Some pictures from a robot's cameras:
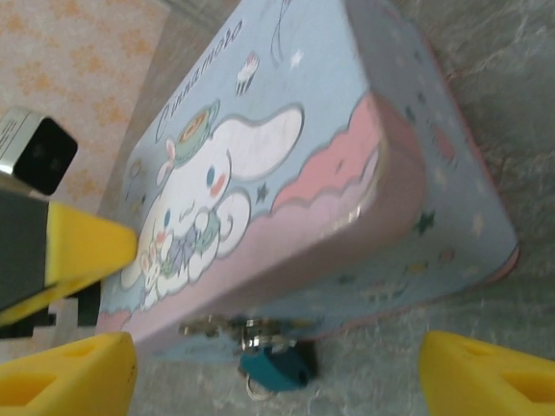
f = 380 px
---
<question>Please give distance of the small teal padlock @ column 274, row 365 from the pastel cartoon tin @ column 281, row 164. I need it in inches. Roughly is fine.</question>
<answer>4 inches.</answer>
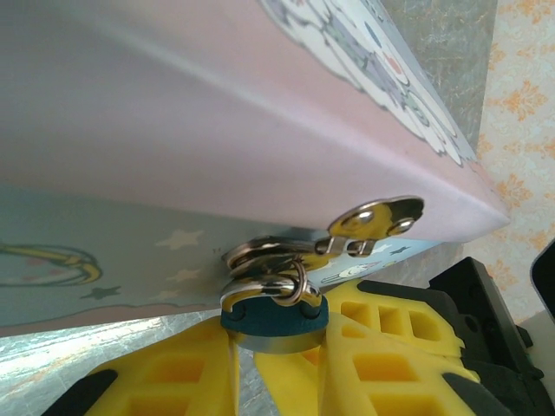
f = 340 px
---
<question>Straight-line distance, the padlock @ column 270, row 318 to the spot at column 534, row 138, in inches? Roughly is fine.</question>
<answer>24 inches.</answer>
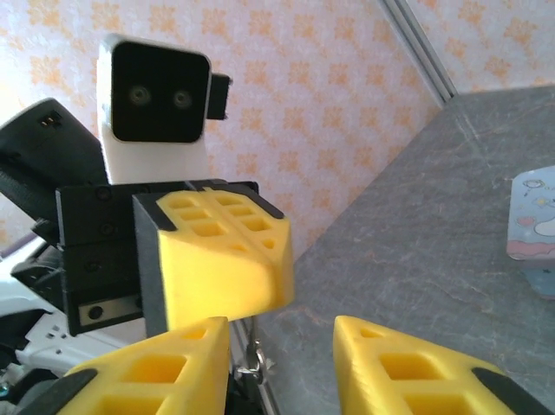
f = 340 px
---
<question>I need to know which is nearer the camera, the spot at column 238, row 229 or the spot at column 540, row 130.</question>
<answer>The spot at column 238, row 229.</answer>
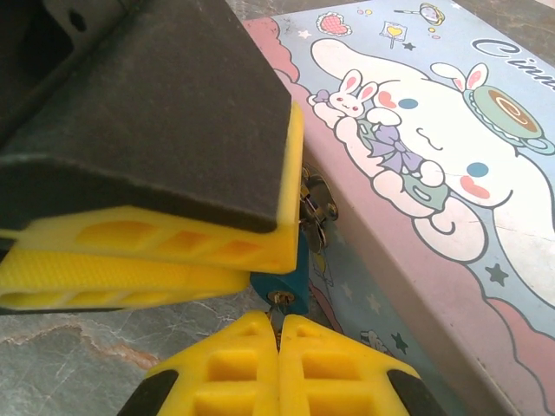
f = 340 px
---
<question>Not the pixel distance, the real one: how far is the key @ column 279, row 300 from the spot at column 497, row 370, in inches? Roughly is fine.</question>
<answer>2 inches.</answer>
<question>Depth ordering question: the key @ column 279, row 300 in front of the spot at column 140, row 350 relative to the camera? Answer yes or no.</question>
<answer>Yes.</answer>
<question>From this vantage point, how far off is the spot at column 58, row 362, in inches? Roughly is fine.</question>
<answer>5 inches.</answer>
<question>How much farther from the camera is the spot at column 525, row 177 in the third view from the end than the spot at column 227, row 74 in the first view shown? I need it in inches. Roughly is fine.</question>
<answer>15 inches.</answer>
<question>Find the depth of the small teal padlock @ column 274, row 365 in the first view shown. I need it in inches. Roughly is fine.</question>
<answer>6 inches.</answer>
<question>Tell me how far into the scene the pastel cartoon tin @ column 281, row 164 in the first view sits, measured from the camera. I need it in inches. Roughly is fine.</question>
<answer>4 inches.</answer>
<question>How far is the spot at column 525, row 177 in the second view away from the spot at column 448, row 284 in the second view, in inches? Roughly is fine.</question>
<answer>19 inches.</answer>
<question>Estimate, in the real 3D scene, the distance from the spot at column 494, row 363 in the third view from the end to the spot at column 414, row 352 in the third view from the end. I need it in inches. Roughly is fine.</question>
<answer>3 inches.</answer>
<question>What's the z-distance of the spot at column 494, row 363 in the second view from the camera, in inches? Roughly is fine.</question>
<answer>5 inches.</answer>
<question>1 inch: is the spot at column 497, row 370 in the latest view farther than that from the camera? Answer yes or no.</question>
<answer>Yes.</answer>
